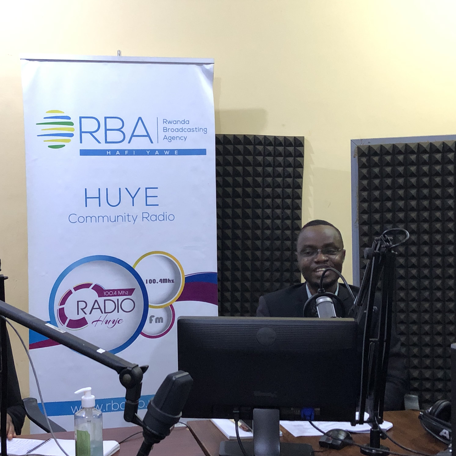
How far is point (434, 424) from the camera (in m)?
1.666
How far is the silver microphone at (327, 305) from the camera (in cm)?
162.7
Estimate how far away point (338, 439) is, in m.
1.598
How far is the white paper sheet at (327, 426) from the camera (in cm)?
174.1
